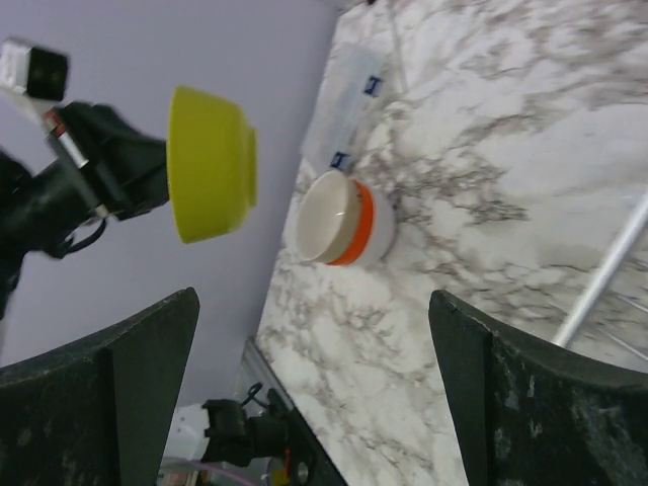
### Is the surface at (532, 438) at a shallower depth than the surface at (463, 162)? Return a boolean.
True

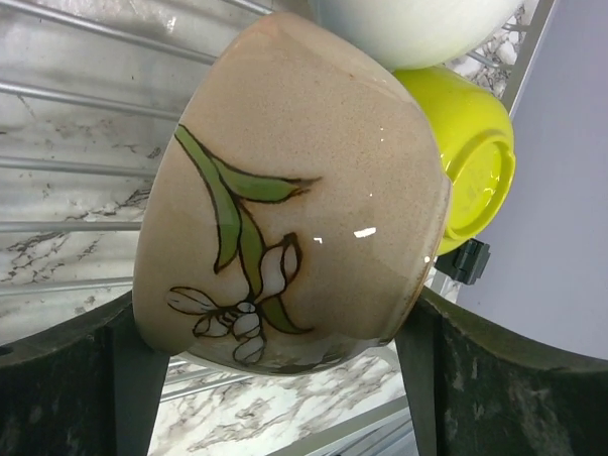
### Is the surface at (11, 385) at a shallower depth than the surface at (249, 332)? Return a boolean.
True

